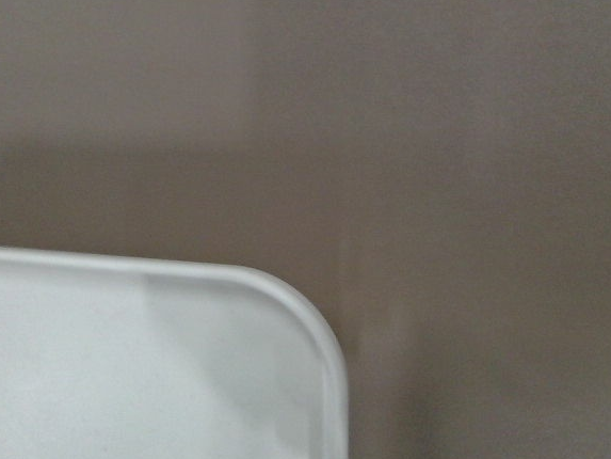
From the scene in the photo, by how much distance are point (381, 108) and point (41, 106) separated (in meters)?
0.171

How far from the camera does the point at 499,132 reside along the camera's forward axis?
173mm

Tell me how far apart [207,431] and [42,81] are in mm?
184

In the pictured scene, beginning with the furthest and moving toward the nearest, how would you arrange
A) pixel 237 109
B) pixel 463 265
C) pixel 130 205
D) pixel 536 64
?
pixel 130 205 > pixel 237 109 > pixel 463 265 > pixel 536 64

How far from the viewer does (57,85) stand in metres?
0.238

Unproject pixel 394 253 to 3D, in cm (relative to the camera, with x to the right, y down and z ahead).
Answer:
(3.5, 0.9, 19.4)

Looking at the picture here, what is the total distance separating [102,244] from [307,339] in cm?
11.8

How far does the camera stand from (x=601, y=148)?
0.535ft

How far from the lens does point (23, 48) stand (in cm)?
24.1

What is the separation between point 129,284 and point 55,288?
1.35 inches

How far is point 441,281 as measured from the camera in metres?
0.190

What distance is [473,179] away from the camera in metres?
0.179

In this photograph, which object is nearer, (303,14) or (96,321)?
(303,14)

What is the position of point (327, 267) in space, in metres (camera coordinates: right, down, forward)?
(0.009, 0.016, 0.205)

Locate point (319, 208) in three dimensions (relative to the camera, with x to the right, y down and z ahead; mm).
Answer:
(6, -8, 201)

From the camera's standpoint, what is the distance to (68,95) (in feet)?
0.775

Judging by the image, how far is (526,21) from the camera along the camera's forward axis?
0.538 feet

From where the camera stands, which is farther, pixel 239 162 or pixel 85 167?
pixel 85 167

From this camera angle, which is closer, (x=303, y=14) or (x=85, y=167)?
(x=303, y=14)

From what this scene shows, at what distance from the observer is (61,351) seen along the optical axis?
0.697 ft

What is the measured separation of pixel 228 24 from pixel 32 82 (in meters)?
0.113

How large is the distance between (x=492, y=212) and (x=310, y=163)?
7.1cm

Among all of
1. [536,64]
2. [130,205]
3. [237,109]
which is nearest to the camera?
[536,64]
